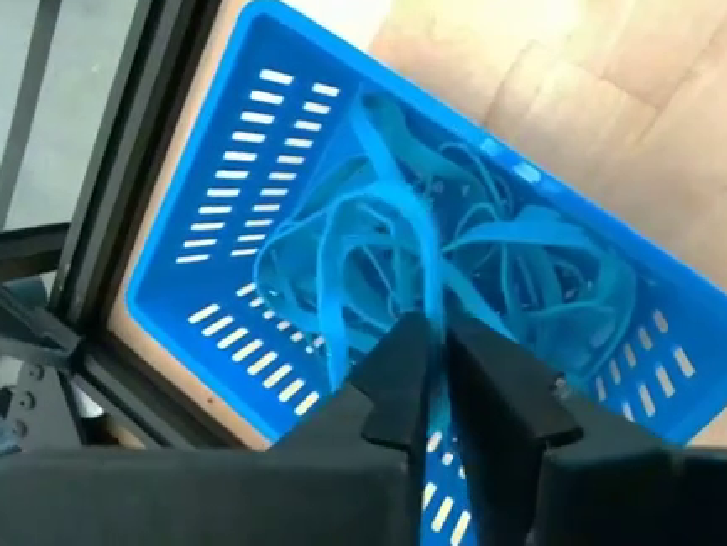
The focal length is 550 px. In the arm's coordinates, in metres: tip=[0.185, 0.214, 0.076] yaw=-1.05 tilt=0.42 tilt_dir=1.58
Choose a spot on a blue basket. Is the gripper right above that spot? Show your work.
Blue basket: pixel (272, 136)
Going straight down, the gripper lands at: (499, 282)
Offset right in the image ≈ -0.073 m
Offset up in the image ≈ 0.045 m
Image right, in the arm's axes = (cos(yaw), sin(yaw)) = (cos(-1.05), sin(-1.05)) = (0.498, -0.867)
Image up, in the arm's axes = (-sin(yaw), cos(yaw)) = (0.867, 0.498)
Move = offset right × image right + offset up × image up = -0.073 × (0.498, -0.867) + 0.045 × (0.867, 0.498) = (0.003, 0.086) m
Goal = tip + move = (0.185, 0.214) + (0.003, 0.086) = (0.188, 0.300) m
Distance to move = √(0.003² + 0.086²) = 0.086 m
Lined up (within 0.02 m)? 0.086 ≥ 0.02, so no
